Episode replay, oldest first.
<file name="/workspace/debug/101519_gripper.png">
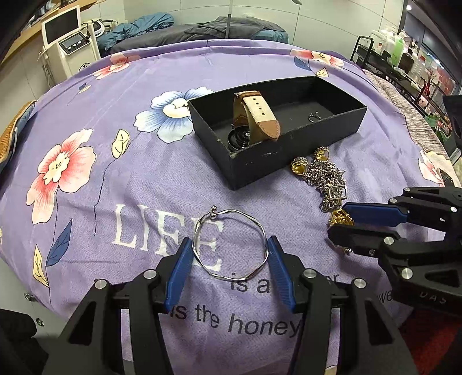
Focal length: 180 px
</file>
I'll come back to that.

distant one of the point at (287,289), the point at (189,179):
point at (189,179)
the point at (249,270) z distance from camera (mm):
113
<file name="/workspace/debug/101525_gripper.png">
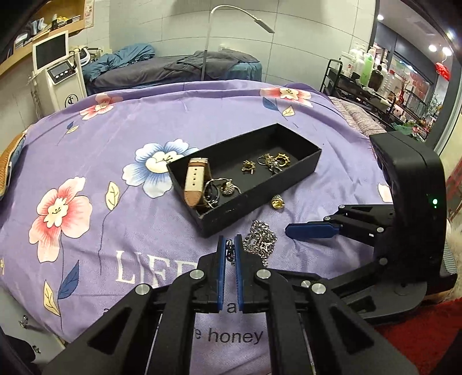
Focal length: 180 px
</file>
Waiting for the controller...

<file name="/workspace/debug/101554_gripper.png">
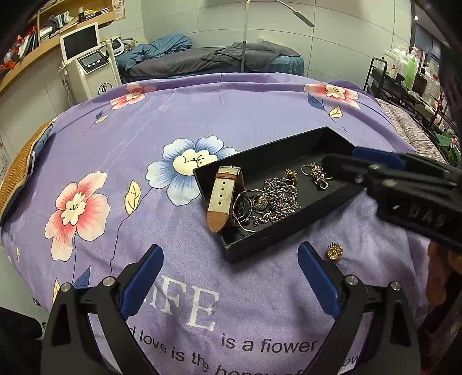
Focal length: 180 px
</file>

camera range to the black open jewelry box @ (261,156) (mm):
201
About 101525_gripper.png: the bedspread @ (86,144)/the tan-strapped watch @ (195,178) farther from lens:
bedspread
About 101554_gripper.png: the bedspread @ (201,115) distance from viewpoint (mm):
334
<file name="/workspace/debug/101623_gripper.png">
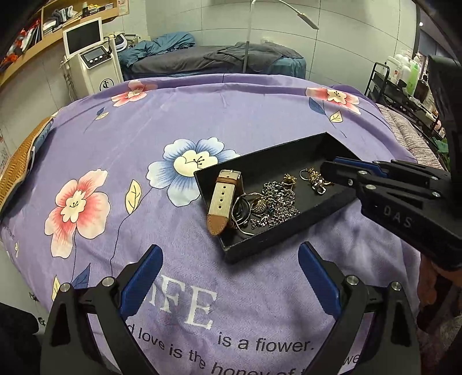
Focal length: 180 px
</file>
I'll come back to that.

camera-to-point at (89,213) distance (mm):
190
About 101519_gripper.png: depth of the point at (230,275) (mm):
111
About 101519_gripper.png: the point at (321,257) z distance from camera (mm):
115
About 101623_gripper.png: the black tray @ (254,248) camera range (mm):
149
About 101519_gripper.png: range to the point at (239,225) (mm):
130
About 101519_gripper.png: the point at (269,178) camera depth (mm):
152
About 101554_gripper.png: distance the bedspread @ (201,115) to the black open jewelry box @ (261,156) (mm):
201
